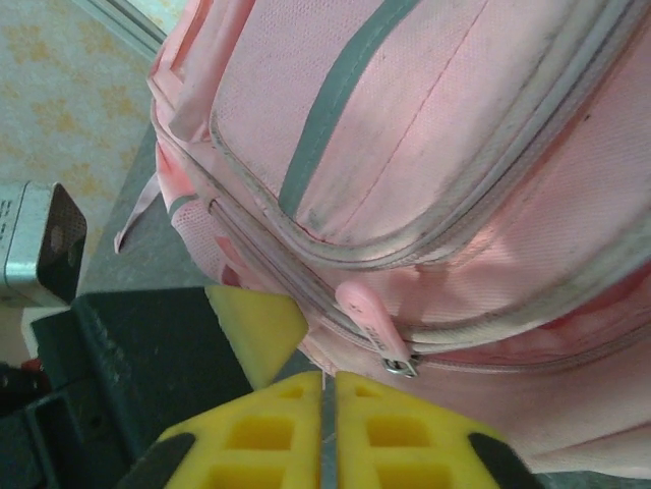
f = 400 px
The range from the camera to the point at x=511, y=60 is 97 millimeters.
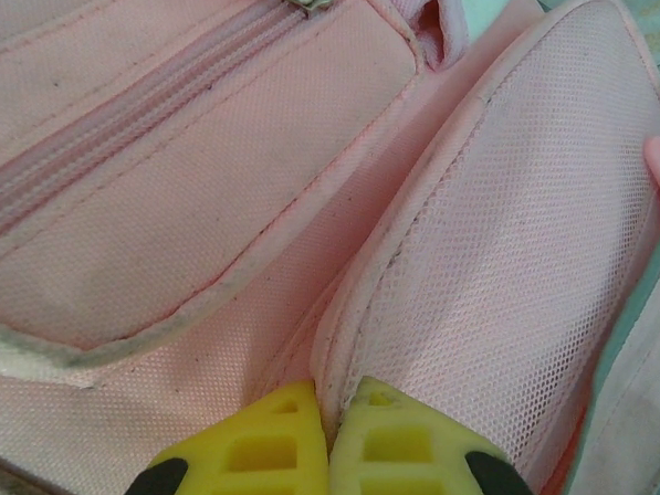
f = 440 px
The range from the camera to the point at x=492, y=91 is 118 millimeters.
